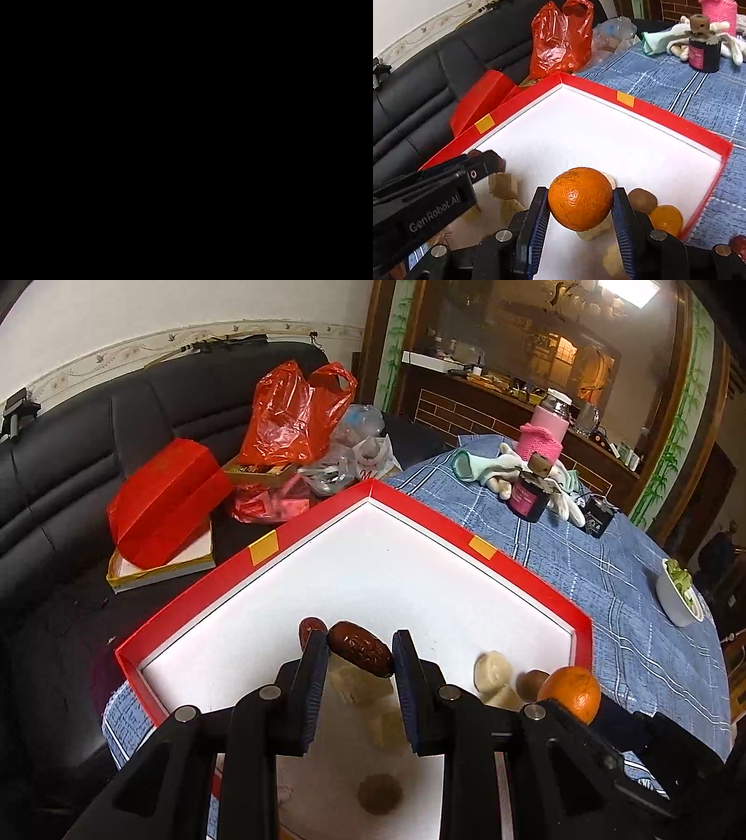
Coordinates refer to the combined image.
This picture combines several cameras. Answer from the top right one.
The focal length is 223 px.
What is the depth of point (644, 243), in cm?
7.1
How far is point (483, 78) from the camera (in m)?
0.837
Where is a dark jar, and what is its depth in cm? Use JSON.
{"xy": [703, 50], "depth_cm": 28.8}
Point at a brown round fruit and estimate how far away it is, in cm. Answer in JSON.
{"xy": [642, 201], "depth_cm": 15.9}
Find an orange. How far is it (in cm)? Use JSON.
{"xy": [579, 199], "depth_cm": 9.8}
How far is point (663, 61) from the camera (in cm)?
35.3
